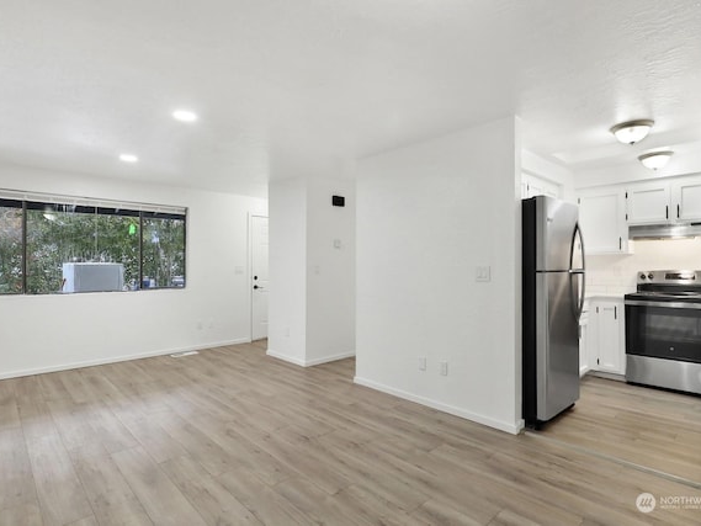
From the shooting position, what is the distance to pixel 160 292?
5.54 meters

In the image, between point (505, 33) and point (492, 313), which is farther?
point (492, 313)

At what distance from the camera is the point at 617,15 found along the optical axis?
1815mm

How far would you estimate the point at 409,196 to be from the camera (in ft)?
12.3

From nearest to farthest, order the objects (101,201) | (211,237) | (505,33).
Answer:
(505,33) < (101,201) < (211,237)

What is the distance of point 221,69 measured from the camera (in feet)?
7.46

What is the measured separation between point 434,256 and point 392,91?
1.51 metres

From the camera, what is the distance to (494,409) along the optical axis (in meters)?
3.14

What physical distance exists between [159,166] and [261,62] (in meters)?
2.89

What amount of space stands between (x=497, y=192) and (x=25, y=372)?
5.40 meters

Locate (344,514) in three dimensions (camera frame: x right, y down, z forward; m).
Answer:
(-0.03, 1.31, 2.05)

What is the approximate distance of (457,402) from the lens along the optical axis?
337 cm

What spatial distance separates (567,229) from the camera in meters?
3.34

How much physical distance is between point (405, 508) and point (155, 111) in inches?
121

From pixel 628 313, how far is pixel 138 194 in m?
6.12

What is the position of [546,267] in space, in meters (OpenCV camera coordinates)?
(1.50, 0.04, 3.07)

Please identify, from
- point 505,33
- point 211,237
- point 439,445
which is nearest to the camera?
point 505,33

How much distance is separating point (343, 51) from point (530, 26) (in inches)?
36.0

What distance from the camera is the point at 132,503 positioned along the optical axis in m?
2.11

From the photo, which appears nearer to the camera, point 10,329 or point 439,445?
point 439,445

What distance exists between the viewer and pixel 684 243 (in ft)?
14.4

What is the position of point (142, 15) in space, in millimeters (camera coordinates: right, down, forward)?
(-951, -1130, 1770)

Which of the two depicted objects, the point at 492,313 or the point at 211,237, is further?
the point at 211,237
